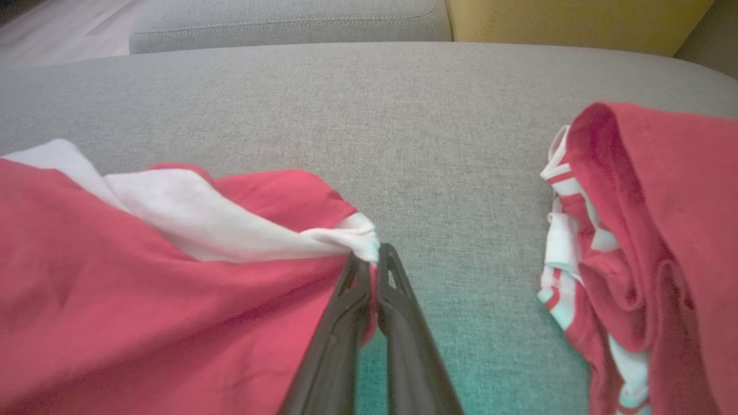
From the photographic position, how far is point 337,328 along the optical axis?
6.8 cm

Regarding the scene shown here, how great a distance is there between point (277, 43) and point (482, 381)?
52.1cm

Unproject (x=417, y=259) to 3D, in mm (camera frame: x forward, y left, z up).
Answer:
(142, -25, -14)

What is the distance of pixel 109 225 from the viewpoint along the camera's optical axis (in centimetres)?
8.9

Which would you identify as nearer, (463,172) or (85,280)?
(85,280)

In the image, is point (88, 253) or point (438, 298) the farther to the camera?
point (438, 298)

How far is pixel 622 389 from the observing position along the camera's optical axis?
9.7cm

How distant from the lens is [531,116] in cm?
20.1

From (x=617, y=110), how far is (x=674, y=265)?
0.060 meters

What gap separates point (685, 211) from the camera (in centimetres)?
9.2

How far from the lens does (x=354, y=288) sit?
83 mm

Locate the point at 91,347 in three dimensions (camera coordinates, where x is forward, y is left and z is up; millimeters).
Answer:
(82, 84, -36)

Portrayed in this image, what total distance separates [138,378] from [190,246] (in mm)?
44

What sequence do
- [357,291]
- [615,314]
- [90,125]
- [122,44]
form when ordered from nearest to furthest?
1. [357,291]
2. [615,314]
3. [90,125]
4. [122,44]

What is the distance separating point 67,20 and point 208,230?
2.427 metres

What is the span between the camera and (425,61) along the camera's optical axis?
255mm

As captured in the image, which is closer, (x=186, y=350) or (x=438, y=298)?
(x=186, y=350)

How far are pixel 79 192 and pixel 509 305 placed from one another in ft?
0.574

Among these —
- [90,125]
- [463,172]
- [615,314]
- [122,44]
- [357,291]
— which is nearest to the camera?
[357,291]

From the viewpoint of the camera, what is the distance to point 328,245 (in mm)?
100

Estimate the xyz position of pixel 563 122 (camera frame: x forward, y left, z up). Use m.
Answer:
(0.198, -0.139, 0.077)

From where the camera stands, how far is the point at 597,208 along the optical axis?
114 millimetres

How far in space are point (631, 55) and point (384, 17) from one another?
324 mm
